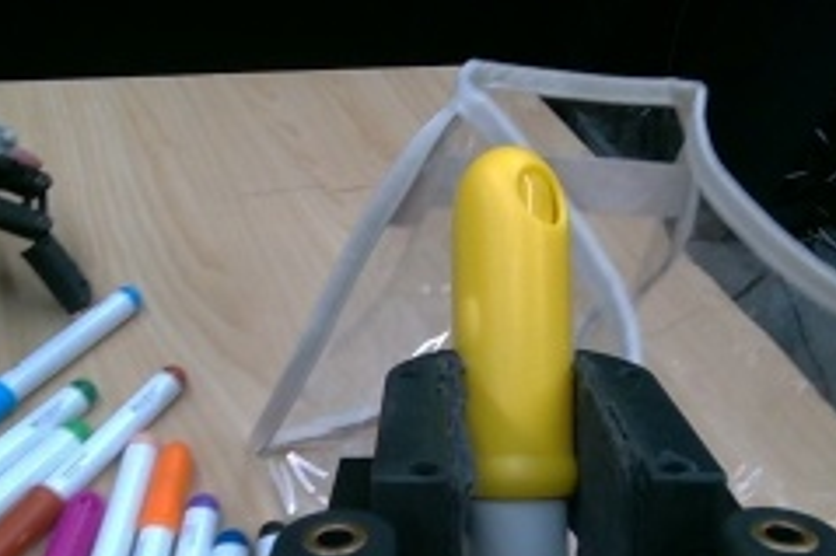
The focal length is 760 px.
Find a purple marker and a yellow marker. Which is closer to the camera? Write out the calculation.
Purple marker: pixel (71, 540), depth ~ 31.1 cm
Yellow marker: pixel (508, 222), depth ~ 11.7 cm
Compare the depths: 11.7 < 31.1
Closer: yellow marker
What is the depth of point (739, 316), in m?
0.551
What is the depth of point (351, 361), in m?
0.431
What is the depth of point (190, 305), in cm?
43.2
